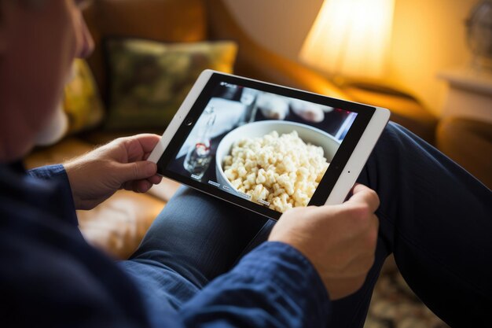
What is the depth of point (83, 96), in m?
1.493
